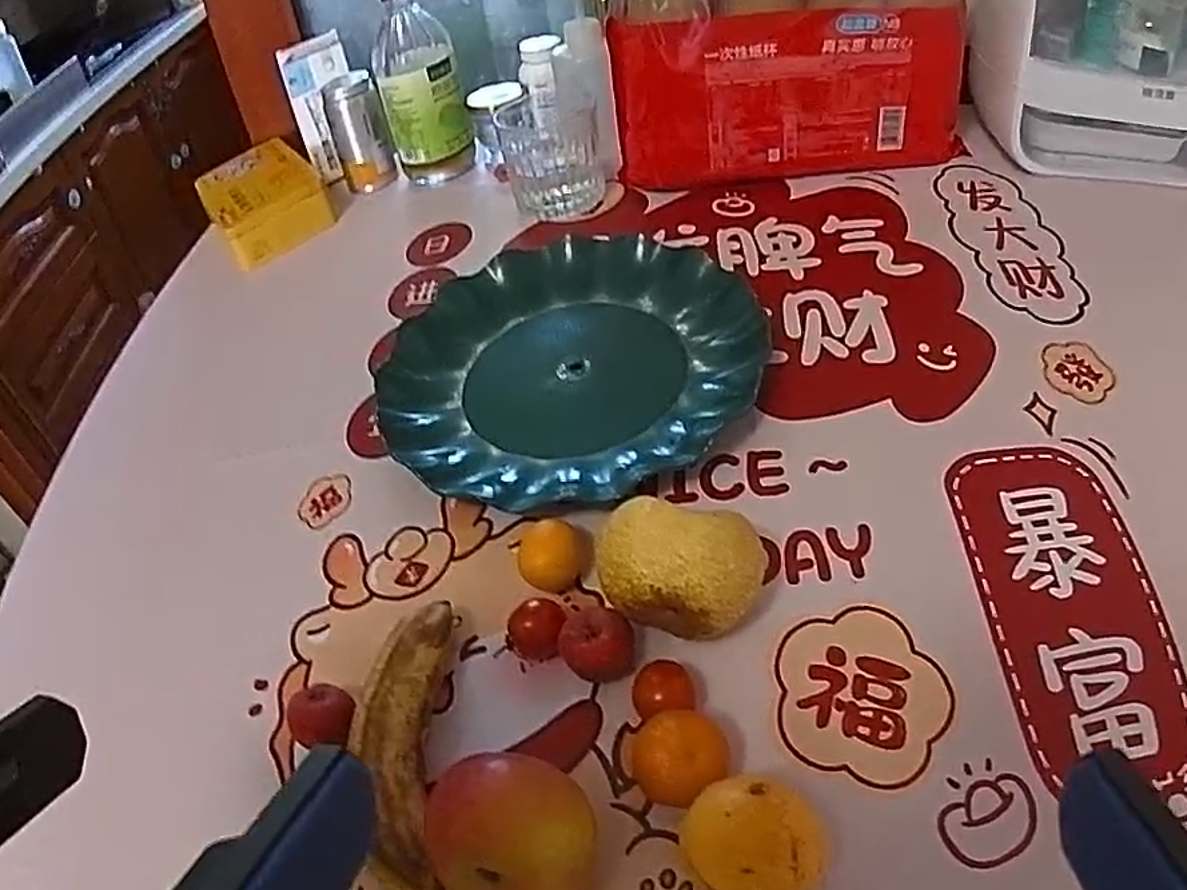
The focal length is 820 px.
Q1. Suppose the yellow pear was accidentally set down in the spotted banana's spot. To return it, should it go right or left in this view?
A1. Right

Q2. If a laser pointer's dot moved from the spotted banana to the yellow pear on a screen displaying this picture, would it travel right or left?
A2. Right

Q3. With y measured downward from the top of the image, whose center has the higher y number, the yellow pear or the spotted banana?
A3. The spotted banana

